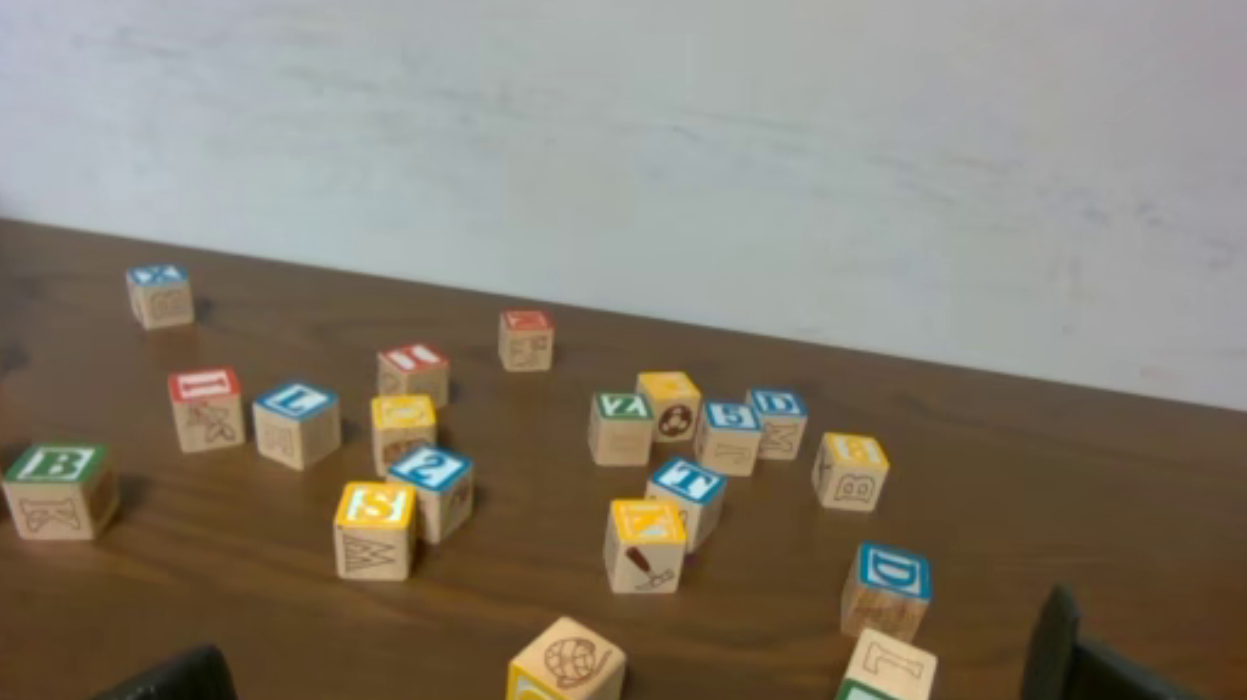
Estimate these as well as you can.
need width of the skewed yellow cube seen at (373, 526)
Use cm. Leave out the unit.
3.0
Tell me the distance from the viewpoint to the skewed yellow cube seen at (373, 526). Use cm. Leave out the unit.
32.2
